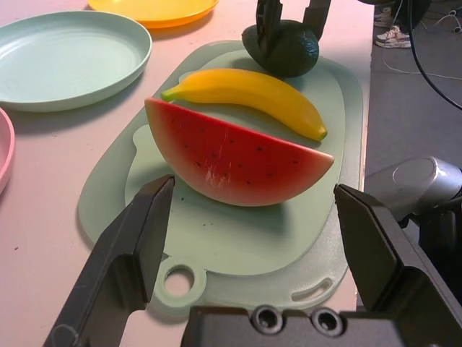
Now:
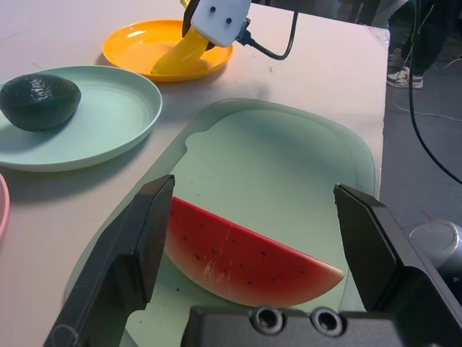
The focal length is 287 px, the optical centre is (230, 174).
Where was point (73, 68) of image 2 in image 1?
[61, 14]
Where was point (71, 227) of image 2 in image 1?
[74, 157]
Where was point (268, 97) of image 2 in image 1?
hidden
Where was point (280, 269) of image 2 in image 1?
[275, 163]
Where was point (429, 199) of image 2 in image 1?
[416, 156]
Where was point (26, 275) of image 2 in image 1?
[37, 197]
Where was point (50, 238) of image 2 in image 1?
[55, 167]
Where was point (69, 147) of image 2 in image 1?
[64, 87]
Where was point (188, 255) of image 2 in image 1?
[189, 163]
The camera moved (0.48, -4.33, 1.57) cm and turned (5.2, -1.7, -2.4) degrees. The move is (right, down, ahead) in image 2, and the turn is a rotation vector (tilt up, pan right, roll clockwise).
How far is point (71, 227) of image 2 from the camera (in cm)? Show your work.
In image 1: (74, 157)
Lens distortion: small
With the camera's turn undone = (74, 157) rotated by (-5.2, 1.7, 2.4) degrees = (85, 177)
Parallax in y = 177 − 227 = -50 px
Pixels from centre = 177 − 174 = 3 px
Depth = (focal length × move down − pixels from centre × move ahead) / parallax = (287 × (-4.33) − 3 × 1.57) / (-50) = (-1242.71 − 4.71) / (-50) = -1247.42 / (-50) = 24.9 cm
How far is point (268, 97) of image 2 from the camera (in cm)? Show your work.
In image 1: hidden, so can't triangulate
Depth by eye ≈ 39.2 cm
